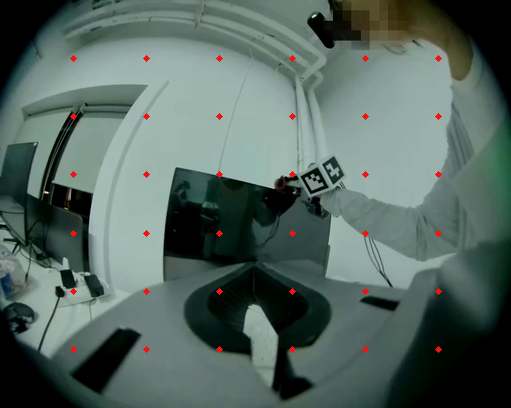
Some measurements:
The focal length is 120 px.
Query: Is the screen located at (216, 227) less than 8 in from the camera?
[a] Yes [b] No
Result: [b]
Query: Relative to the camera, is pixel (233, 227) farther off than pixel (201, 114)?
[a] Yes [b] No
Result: [b]
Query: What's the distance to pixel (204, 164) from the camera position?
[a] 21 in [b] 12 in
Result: [a]
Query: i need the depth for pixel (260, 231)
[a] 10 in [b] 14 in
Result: [b]
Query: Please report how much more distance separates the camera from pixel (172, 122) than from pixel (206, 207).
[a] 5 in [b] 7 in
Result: [b]
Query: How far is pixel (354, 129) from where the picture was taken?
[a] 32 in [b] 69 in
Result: [a]
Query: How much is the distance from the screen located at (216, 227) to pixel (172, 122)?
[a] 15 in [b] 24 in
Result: [b]
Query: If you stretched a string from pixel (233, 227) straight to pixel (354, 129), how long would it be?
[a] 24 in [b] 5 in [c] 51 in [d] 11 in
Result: [c]
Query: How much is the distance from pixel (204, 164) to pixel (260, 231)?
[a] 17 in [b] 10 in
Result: [a]
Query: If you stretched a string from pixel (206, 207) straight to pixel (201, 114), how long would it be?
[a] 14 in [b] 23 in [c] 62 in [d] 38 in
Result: [b]
